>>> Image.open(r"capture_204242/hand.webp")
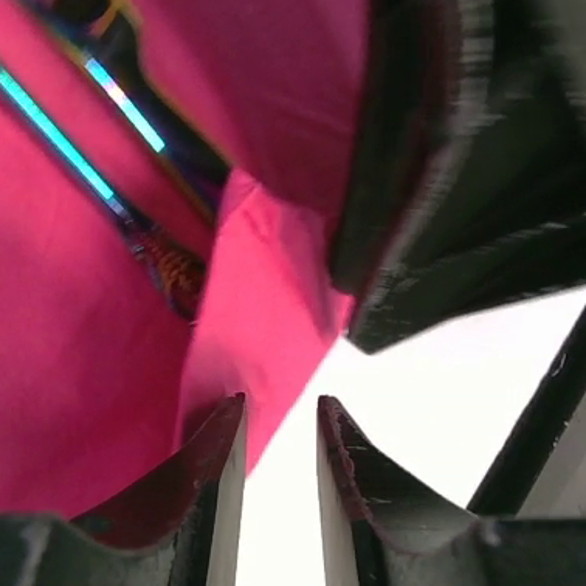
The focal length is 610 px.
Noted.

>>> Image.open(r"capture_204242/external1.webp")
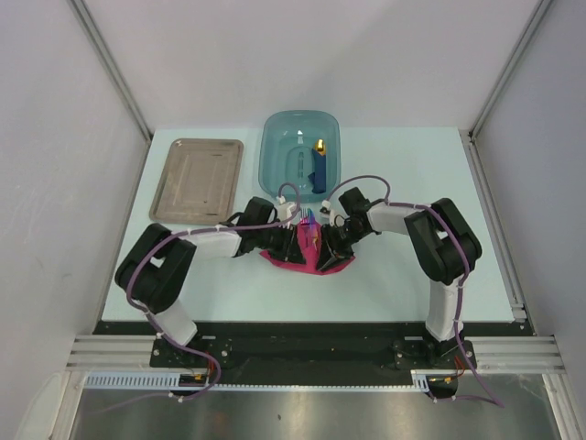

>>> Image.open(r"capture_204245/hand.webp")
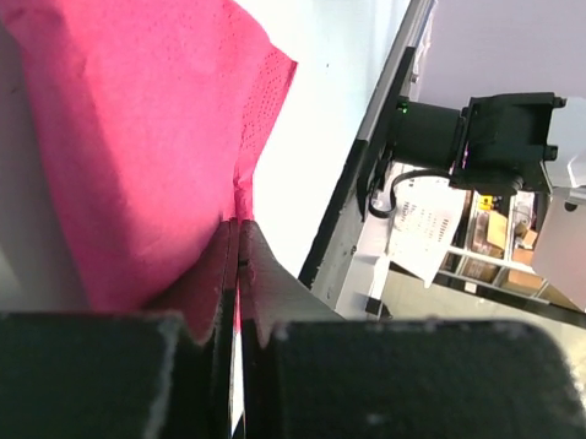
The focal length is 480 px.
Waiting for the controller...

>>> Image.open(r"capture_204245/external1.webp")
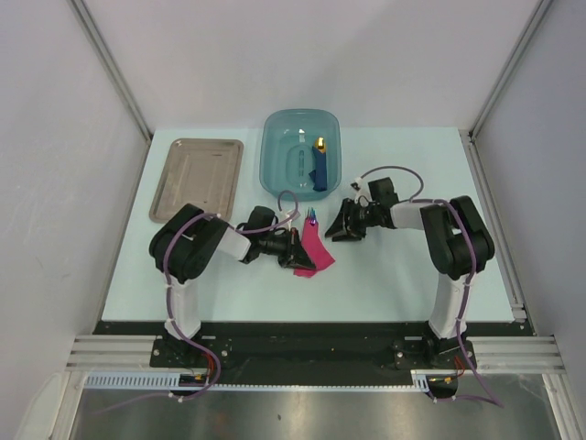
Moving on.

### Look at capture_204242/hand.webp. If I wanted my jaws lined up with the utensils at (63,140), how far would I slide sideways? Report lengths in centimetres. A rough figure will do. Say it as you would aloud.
Left by five centimetres

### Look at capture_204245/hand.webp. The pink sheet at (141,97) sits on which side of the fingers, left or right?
Left

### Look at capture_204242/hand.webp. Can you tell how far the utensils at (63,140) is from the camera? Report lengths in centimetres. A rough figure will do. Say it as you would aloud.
Fourteen centimetres

